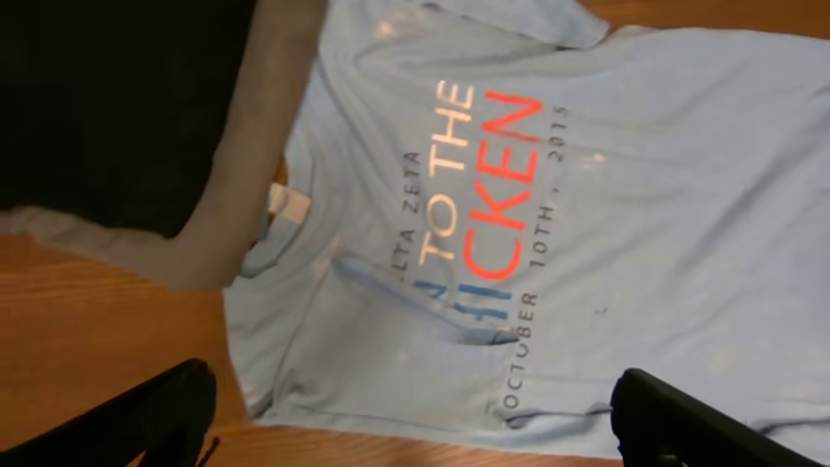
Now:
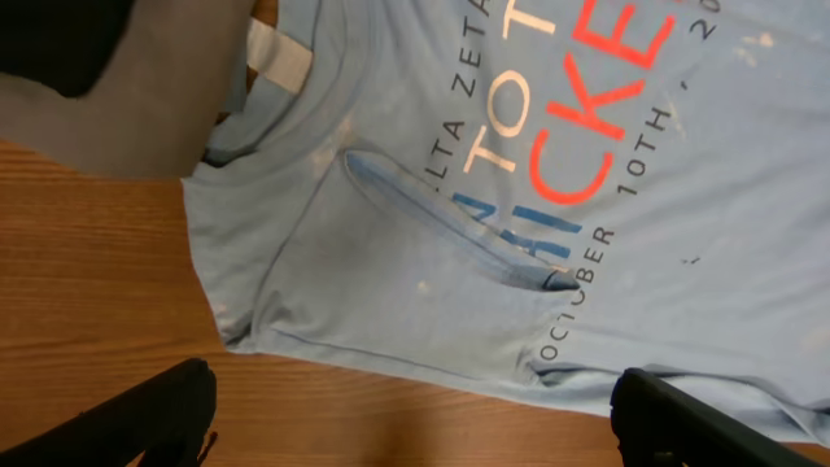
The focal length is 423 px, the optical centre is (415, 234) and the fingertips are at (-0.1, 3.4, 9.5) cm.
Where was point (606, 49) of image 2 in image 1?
[499, 175]
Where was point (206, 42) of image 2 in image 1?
[246, 199]
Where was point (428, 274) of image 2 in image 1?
[405, 344]
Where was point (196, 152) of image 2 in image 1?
[236, 268]
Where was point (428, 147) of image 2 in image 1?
[392, 249]
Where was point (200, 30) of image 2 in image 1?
[243, 193]
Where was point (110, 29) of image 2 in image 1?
[193, 198]
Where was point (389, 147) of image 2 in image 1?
[365, 253]
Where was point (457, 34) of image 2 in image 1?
[401, 176]
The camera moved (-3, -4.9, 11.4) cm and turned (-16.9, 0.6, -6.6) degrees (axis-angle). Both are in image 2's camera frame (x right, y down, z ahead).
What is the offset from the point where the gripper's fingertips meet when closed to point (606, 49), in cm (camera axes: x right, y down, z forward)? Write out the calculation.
In image 1: (499, 175)
Lens distortion: small
Without the rotation = (499, 175) rotated by (16.9, -0.6, 6.6) degrees = (516, 50)
Disparity in x = 516 - 606 = -90 px
Pixels from centre = 516 - 415 = 101 px
Depth = (focal length * move right - pixels from centre * move ahead) / disparity = (423 * (-3) - 101 * 11.4) / (-90) = (-1269 - 1151.4) / (-90) = -2420.4 / (-90) = 26.9 cm
Right of the camera = (x - centre x) * depth / focal length = (606 - 415) * 26.9 / 423 = 12.1 cm
Down from the camera = (y - centre y) * depth / focal length = (49 - 234) * 26.9 / 423 = -11.8 cm
From the fingertips = (right, down, depth) - fingertips = (12.1, -11.8, 26.9) - (-0.1, 3.4, 9.5) = (12.2, -15.2, 17.4) cm
Between the fingers? no
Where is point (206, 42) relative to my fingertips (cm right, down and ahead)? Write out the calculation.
In image 1: (246, 199)
Lens distortion: small
Without the rotation = (246, 199) rotated by (16.9, -0.6, 6.6) degrees = (240, 44)
Disparity in x = 240 - 206 = 34 px
Pixels from centre = 240 - 415 = -175 px
Depth = (focal length * move right - pixels from centre * move ahead) / disparity = (423 * (-3) - (-175) * 11.4) / 34 = (-1269 - (-1995)) / 34 = 726 / 34 = 21.4 cm
Right of the camera ≈ -10.7 cm
Down from the camera ≈ -9.9 cm
From the fingertips = (right, down, depth) - fingertips = (-10.7, -9.9, 21.4) - (-0.1, 3.4, 9.5) = (-10.6, -13.3, 11.9) cm
Between the fingers? no
